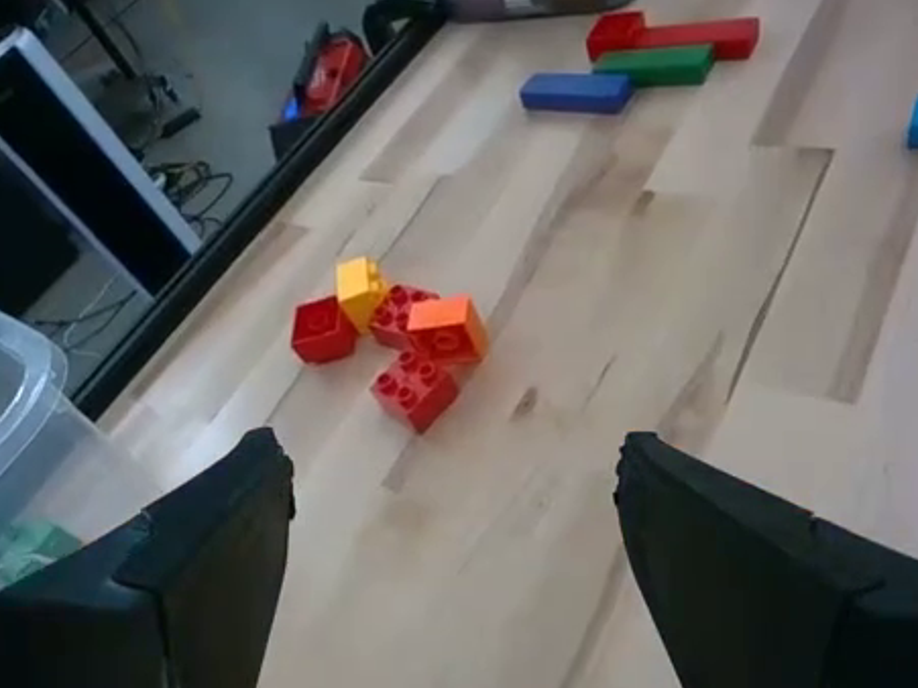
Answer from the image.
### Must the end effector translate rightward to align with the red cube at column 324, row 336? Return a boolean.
false

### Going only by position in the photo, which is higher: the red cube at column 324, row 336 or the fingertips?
the red cube at column 324, row 336

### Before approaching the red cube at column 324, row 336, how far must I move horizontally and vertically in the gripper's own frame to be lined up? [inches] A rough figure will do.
2 to the left and 3 down

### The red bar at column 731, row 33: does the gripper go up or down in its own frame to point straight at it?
up

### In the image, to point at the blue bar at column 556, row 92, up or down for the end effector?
up

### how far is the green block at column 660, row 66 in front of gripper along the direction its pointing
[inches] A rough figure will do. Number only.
14

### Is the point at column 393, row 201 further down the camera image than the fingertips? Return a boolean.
false

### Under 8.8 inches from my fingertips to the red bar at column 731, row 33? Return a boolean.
false

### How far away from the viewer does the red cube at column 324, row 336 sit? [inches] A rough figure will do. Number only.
15

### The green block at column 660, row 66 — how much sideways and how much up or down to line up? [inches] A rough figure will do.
6 to the right and 3 up

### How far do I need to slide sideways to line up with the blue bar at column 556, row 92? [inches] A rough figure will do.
4 to the right

